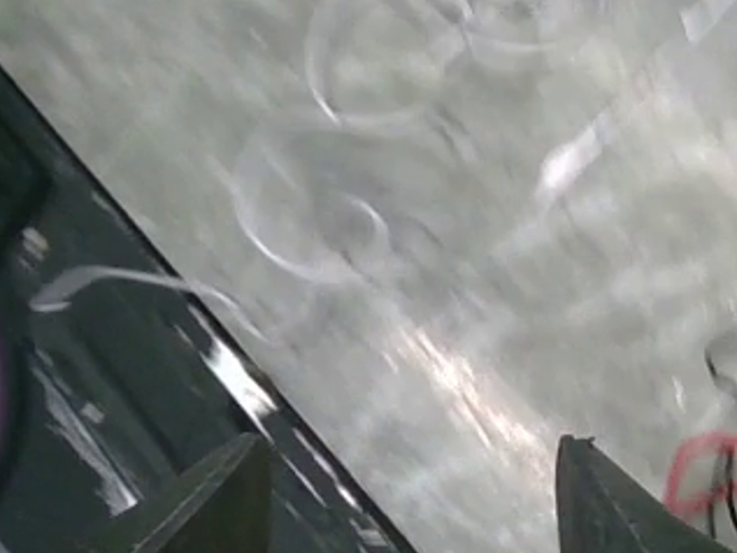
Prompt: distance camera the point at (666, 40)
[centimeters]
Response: Approximately 26.7 centimeters.

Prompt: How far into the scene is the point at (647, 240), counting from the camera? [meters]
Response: 0.259 meters, roughly.

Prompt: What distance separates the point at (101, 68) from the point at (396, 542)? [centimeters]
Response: Close to 21.8 centimeters.

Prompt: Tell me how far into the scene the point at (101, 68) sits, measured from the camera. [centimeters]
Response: 37.0 centimeters, roughly.

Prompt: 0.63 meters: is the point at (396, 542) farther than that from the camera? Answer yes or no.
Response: No

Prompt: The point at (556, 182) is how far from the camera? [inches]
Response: Roughly 10.8 inches from the viewpoint.

